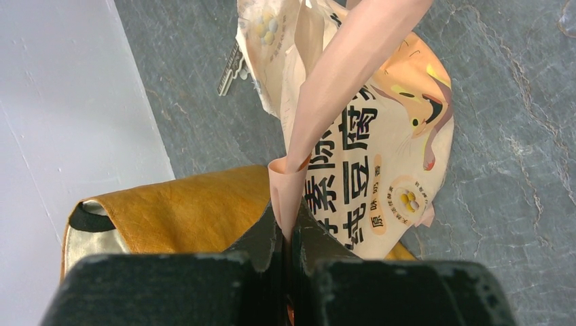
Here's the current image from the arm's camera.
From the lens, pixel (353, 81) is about 8.2 cm away.
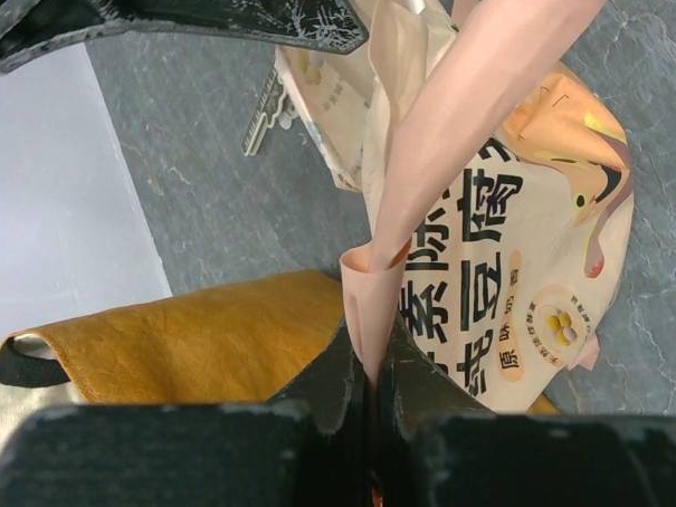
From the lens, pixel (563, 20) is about 7.3 cm away.
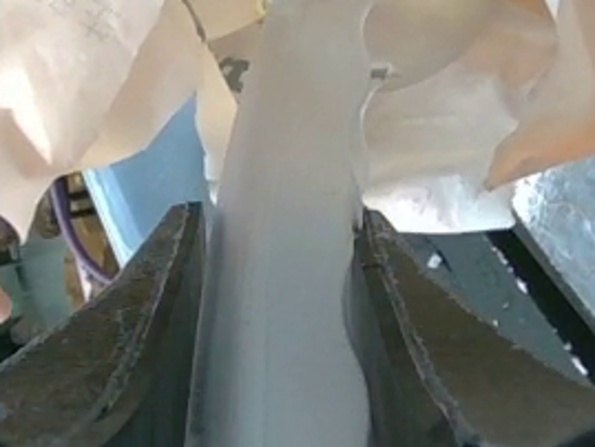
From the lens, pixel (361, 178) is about 13.9 cm away.
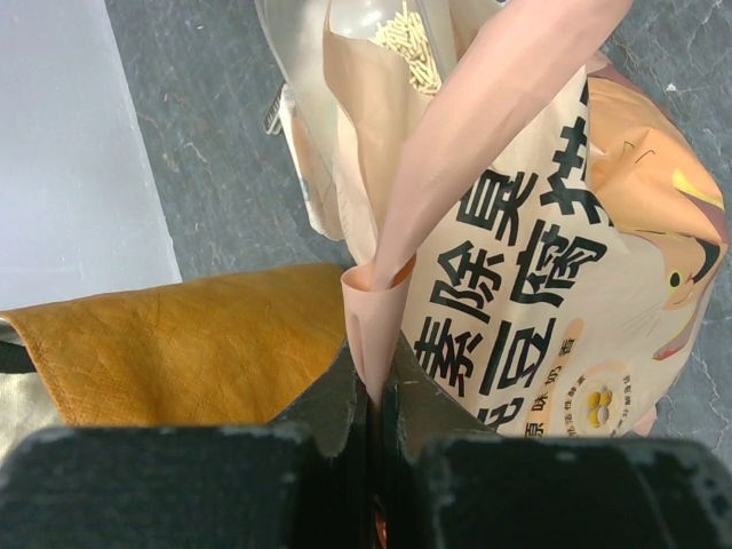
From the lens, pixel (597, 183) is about 18.0 cm away.
